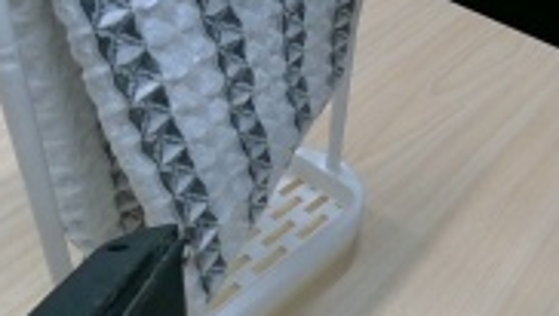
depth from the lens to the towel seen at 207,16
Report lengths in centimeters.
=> approximately 19.3cm
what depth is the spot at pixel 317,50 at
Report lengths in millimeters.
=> approximately 254mm
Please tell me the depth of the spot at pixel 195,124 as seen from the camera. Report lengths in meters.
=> approximately 0.196m
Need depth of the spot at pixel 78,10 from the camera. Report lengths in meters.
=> approximately 0.160m
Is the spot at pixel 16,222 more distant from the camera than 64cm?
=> no
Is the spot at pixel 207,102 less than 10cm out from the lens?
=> no
